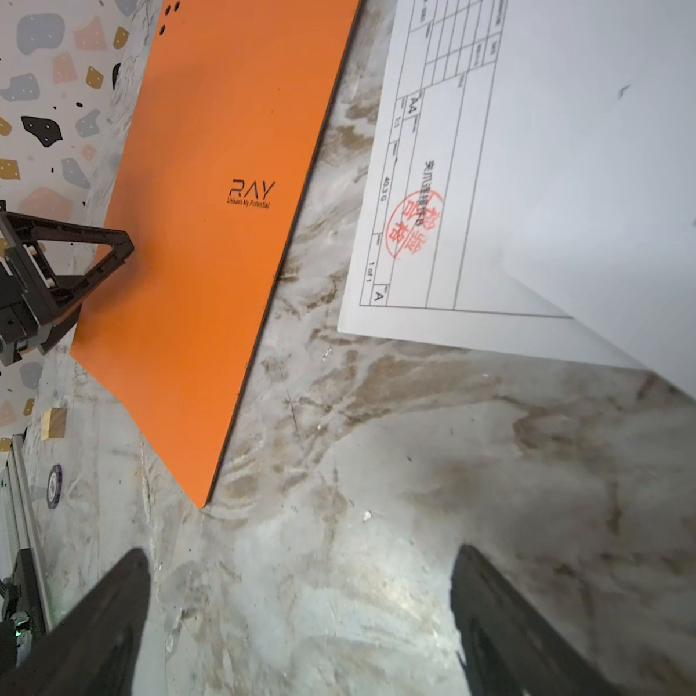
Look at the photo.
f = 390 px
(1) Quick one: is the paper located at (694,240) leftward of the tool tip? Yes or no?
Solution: no
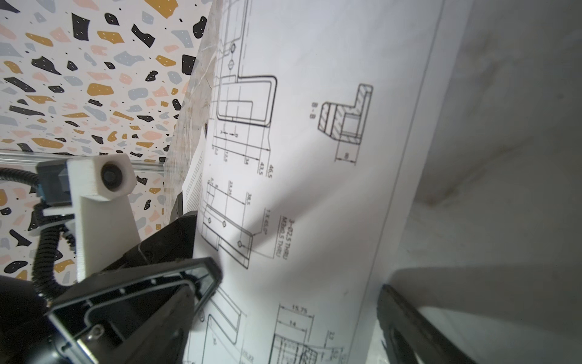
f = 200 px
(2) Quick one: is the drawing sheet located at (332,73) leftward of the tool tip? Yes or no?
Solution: no
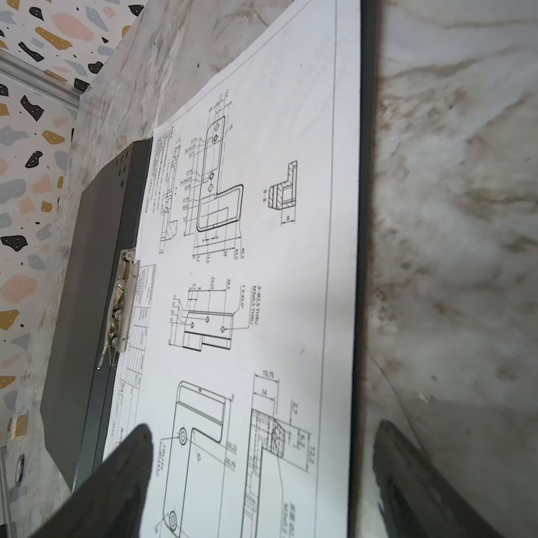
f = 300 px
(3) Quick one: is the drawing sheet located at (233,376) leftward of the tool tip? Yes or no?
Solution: yes
